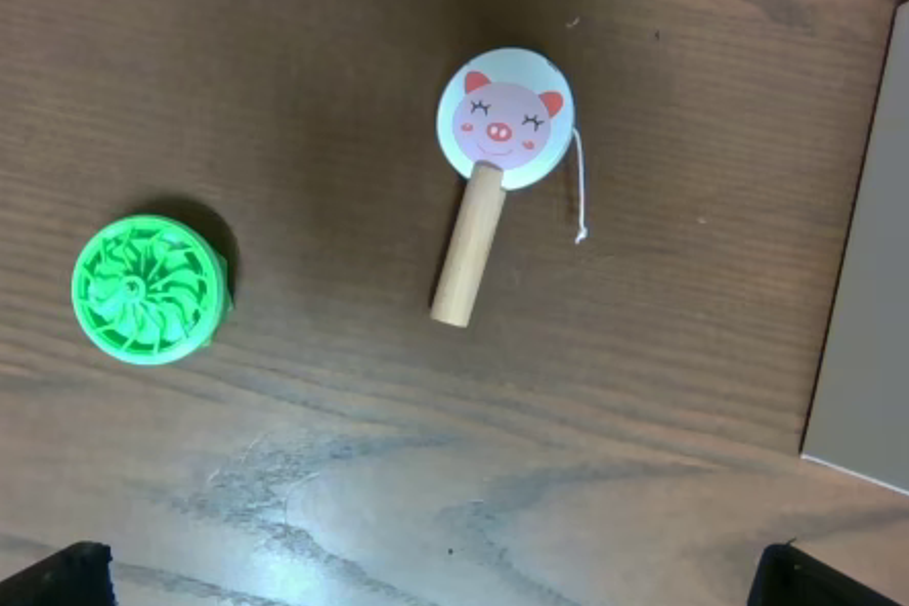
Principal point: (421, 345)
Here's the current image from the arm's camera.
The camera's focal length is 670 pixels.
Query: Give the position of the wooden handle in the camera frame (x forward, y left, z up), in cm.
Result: (23.9, -2.2, 5.4)
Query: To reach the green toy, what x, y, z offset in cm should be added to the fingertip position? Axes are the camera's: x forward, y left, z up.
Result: (13.3, 9.2, 5.1)
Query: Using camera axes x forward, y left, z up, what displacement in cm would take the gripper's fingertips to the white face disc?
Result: (14.3, -3.1, 11.6)
